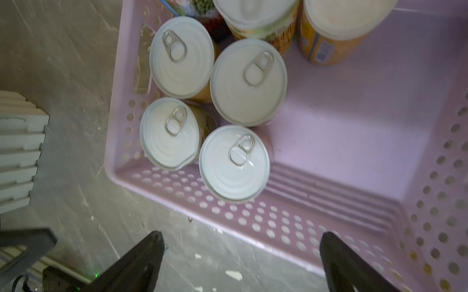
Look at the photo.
What's the left-right, up-down, front-back correction to get the jaws on the pale-lidded can near (176,127)?
Answer:
Head 2.7 inches left, 1.0 inches up and 4.2 inches forward.
How far must you still advance to be level with the yellow can near (337,23)?
Answer:
Roughly 3.5 inches.
To center the gripper on the yellow can near (337,23), go left or right?
Answer:
I'd say right.
From the gripper's perspective, how far above or below its aim is the yellow can near (337,23)?
Answer:
4.3 inches up relative to the gripper axis.
